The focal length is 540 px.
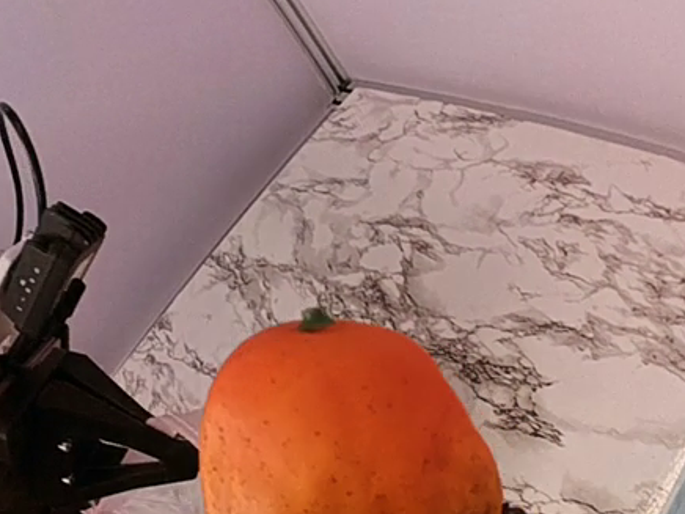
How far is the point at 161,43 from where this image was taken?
70.0cm

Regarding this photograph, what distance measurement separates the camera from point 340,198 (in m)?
0.709

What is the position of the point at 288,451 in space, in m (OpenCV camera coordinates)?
(-0.008, 0.029, 0.077)

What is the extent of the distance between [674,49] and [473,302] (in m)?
0.322

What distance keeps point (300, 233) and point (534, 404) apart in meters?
0.383

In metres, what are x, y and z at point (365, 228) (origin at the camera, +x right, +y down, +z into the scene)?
(0.028, -0.034, 0.656)

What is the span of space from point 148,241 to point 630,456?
68.1 centimetres

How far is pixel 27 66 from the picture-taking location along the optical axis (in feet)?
1.929

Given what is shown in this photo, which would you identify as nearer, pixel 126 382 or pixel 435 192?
pixel 435 192

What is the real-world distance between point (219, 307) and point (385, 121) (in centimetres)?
34.8

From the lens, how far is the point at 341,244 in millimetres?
663

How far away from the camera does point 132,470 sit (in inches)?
9.18

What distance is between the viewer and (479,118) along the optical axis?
67.3cm

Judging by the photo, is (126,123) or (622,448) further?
(126,123)

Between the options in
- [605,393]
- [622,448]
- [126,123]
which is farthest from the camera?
[126,123]

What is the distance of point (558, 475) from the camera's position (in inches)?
15.47

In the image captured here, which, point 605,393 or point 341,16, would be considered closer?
point 605,393

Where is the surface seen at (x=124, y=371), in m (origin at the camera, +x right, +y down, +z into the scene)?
(-0.315, 0.164, 0.730)

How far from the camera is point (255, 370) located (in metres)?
0.086

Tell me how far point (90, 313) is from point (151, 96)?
32.7cm

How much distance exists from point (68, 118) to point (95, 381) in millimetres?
539

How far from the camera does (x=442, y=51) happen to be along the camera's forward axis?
0.684m

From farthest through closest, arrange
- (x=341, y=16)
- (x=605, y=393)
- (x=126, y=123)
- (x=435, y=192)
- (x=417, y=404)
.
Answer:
(x=341, y=16) > (x=126, y=123) > (x=435, y=192) > (x=605, y=393) > (x=417, y=404)
